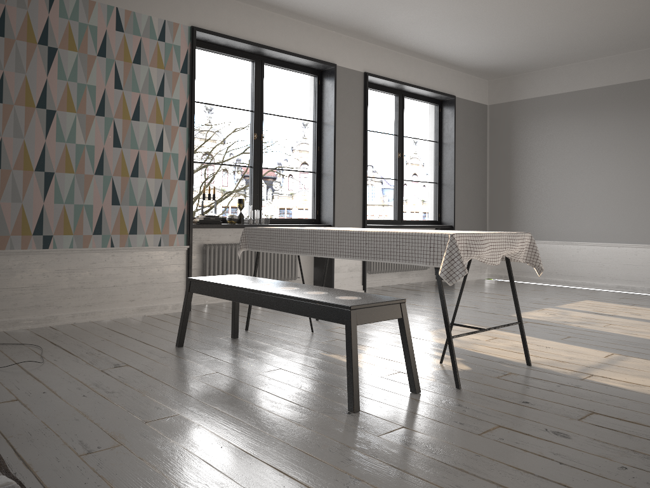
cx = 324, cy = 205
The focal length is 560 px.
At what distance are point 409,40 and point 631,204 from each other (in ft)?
11.3

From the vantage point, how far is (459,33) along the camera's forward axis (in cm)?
643

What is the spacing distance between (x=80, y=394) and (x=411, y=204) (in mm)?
53689

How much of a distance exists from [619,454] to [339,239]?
6.05 ft

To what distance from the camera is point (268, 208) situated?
4387 centimetres

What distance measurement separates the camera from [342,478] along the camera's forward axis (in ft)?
6.03

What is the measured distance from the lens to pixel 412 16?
5.92m

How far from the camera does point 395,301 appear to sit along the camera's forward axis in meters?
2.75

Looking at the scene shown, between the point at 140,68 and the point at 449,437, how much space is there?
400 cm

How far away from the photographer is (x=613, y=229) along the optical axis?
7146mm

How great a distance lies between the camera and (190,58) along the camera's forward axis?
5191 millimetres

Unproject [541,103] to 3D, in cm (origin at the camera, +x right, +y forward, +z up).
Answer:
(305, 791, 144)

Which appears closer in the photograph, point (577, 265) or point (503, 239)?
point (503, 239)

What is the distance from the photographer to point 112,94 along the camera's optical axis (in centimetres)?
472

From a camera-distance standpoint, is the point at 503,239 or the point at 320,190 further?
the point at 320,190

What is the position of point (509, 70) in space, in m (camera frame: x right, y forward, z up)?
(2.61, 7.95, 1.91)

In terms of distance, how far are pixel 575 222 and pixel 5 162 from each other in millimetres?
6648

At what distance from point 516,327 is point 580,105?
422 cm

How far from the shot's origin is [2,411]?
2429mm

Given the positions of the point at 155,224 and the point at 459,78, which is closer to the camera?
the point at 155,224

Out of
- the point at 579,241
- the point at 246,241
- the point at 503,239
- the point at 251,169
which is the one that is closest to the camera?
the point at 503,239

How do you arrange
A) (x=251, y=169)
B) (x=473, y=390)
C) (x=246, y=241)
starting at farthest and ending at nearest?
1. (x=251, y=169)
2. (x=246, y=241)
3. (x=473, y=390)

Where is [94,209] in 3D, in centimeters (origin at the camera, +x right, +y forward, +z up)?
(-189, 461, -3)
